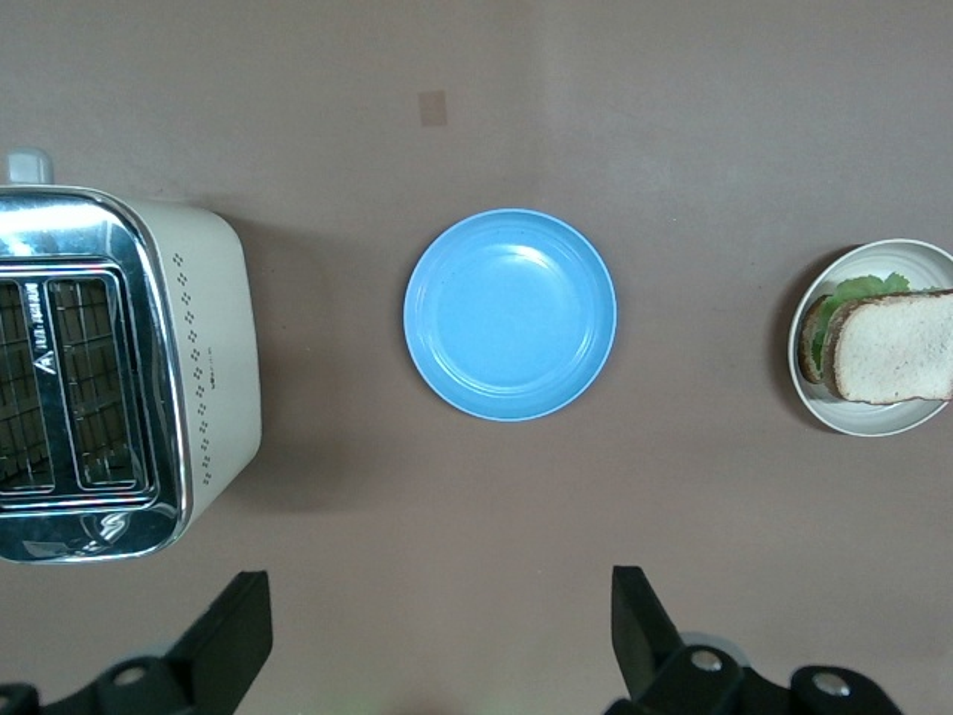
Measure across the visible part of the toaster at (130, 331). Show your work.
Actual size ≈ 23.9 cm
Opposite edges: (130, 200), (130, 556)
Apparent size = 556 - 200 = 356 px
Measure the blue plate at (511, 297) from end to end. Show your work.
Actual size ≈ 19.9 cm
Opposite edges: (510, 209), (510, 420)
Apparent size = 420 - 209 = 211 px
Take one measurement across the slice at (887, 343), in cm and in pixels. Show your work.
Actual size ≈ 10.3 cm
Opposite edges: (887, 295), (887, 402)
Apparent size = 402 - 295 = 107 px
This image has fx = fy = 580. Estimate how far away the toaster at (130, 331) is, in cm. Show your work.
Distance from the camera = focal length * actual size / apparent size = 580 * 23.9 / 356 = 38.9 cm
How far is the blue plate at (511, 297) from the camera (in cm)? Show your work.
Distance from the camera = focal length * actual size / apparent size = 580 * 19.9 / 211 = 54.7 cm
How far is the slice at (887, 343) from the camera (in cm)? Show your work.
Distance from the camera = focal length * actual size / apparent size = 580 * 10.3 / 107 = 55.8 cm
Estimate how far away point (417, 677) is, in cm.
63.1
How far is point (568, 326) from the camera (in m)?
0.555
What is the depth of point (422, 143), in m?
0.524
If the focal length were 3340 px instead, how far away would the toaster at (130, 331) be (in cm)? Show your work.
Distance from the camera = focal length * actual size / apparent size = 3340 * 23.9 / 356 = 224.2 cm
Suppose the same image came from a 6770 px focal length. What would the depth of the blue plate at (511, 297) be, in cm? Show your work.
Distance from the camera = focal length * actual size / apparent size = 6770 * 19.9 / 211 = 638.5 cm
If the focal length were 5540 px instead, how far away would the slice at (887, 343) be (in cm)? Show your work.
Distance from the camera = focal length * actual size / apparent size = 5540 * 10.3 / 107 = 533.3 cm
